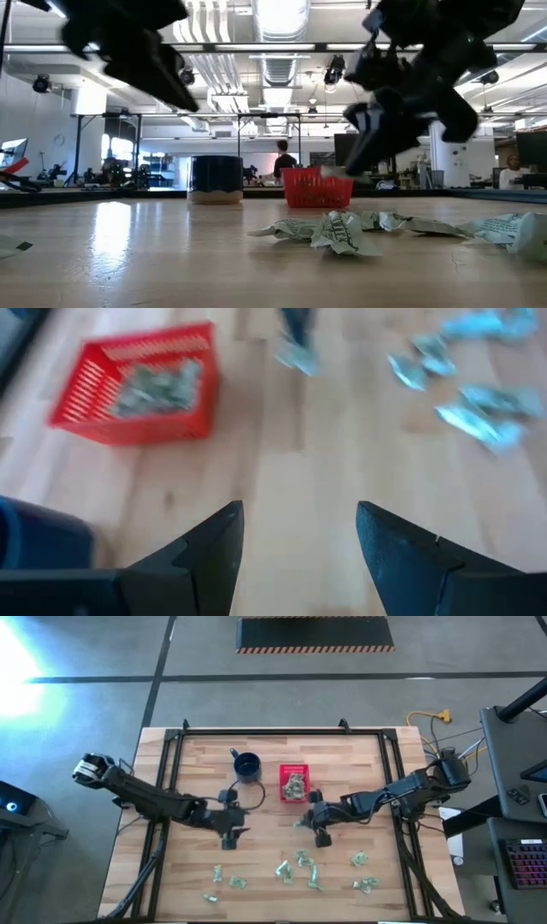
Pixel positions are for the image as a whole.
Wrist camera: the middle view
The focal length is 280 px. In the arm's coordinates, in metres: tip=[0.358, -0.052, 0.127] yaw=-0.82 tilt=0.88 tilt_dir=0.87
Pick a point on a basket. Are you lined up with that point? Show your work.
Basket: at (138, 394)
Where the gripper would land if lowered straight down: (311, 566)
Error right in the picture ≈ -0.171 m
Error up in the picture ≈ 0.172 m
Picture right, in the arm's axes = (cos(yaw), sin(yaw)) = (cos(-0.82), sin(-0.82)) = (0.682, -0.731)
Picture up, in the arm's axes = (-sin(yaw), cos(yaw)) = (0.731, 0.682)
Move = error right · picture right + error up · picture up = -0.171 · (0.682, -0.731) + 0.172 · (0.731, 0.682) = (0.009, 0.242) m
Target = tip + move = (0.358, -0.052) + (0.009, 0.242) = (0.367, 0.190) m
Length of the move = √(0.009² + 0.242²) = 0.242 m
Lined up (within 0.02 m)? 0.242 ≥ 0.02, so no
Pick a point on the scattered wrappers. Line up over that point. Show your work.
Scattered wrappers: at (478, 402)
Where the gripper would land if lowered straight down: (311, 566)
Error right in the picture ≈ 0.149 m
Error up in the picture ≈ 0.123 m
Picture right, in the arm's axes = (cos(yaw), sin(yaw)) = (cos(-0.82), sin(-0.82)) = (0.682, -0.731)
Picture up, in the arm's axes = (-sin(yaw), cos(yaw)) = (0.731, 0.682)
Move = error right · picture right + error up · picture up = 0.149 · (0.682, -0.731) + 0.123 · (0.731, 0.682) = (0.192, -0.025) m
Target = tip + move = (0.358, -0.052) + (0.192, -0.025) = (0.550, -0.077) m
Length of the move = √(0.192² + (-0.025)²) = 0.194 m
Lined up already (within 0.02 m)? 0.194 ≥ 0.02, so no
